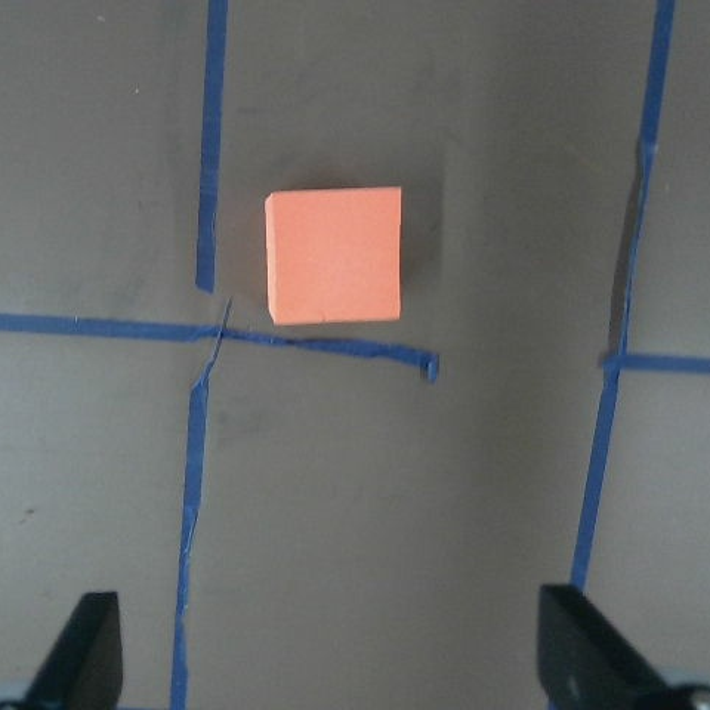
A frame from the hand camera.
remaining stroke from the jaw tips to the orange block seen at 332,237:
0.169 m
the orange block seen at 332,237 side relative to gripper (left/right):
Right
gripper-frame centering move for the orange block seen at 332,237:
Right by 0.014 m, up by 0.096 m
